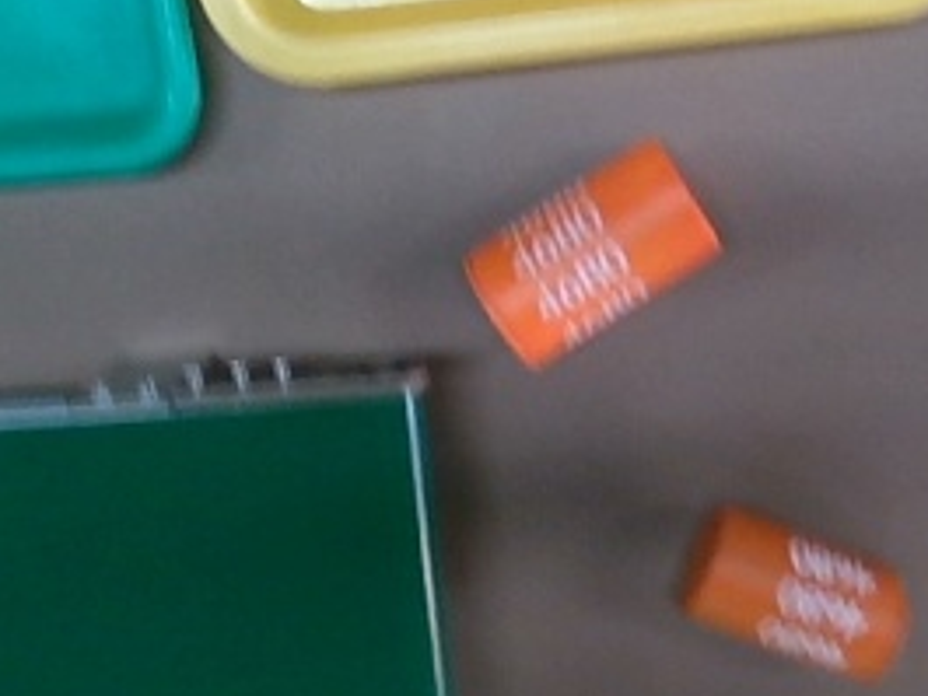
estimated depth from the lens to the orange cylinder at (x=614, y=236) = 46 centimeters.
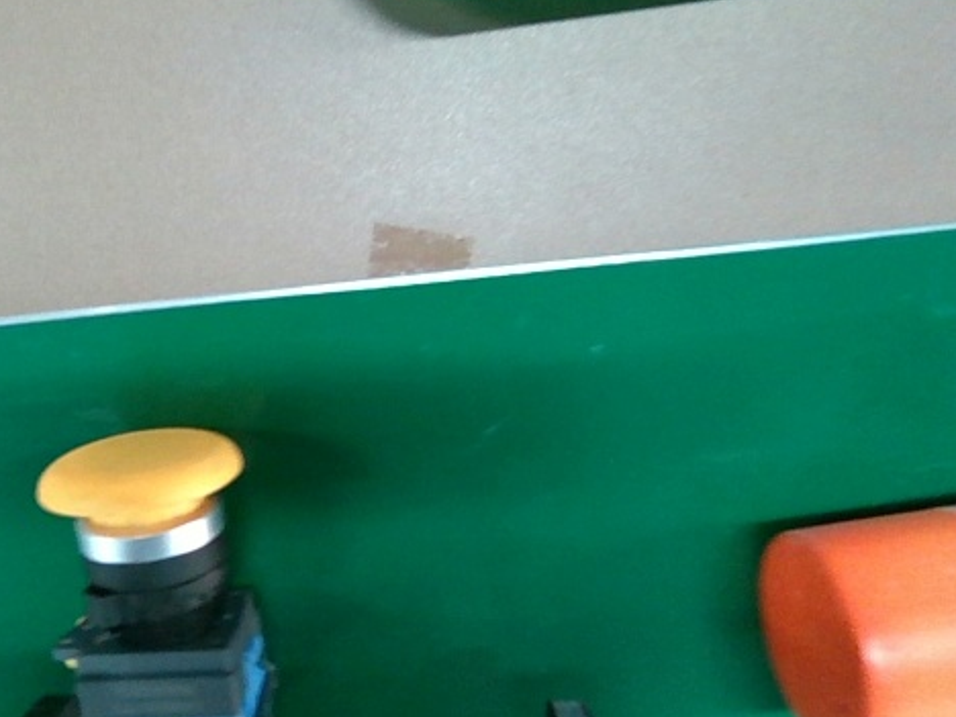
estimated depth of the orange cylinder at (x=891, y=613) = 15 centimeters.
